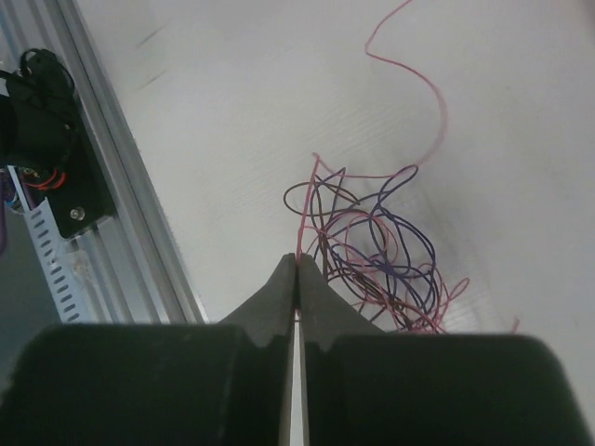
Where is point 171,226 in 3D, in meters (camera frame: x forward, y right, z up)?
(0.351, -0.123, -0.003)

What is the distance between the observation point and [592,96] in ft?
0.83

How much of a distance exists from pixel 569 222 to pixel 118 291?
0.40 m

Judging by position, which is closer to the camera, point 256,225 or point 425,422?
point 425,422

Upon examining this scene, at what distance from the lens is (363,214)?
29.9 centimetres

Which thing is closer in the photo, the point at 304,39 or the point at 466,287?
the point at 466,287

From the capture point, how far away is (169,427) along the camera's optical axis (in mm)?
28

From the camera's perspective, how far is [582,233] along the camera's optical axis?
0.25 m

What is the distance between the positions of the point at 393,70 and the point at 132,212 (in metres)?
0.28

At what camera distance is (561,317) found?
0.840 ft

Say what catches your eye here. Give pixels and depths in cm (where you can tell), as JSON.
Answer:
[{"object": "red strand", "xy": [299, 234]}, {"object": "aluminium rail", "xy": [121, 177], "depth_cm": 36.6}]

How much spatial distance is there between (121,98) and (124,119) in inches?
0.90

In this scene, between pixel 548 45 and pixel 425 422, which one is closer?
pixel 425 422

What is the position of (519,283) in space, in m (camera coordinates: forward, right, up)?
(0.265, 0.164, -0.045)

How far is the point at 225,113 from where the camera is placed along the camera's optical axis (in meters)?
0.34

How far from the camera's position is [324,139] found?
309 millimetres

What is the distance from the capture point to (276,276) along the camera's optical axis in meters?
0.12

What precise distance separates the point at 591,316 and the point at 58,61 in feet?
1.78
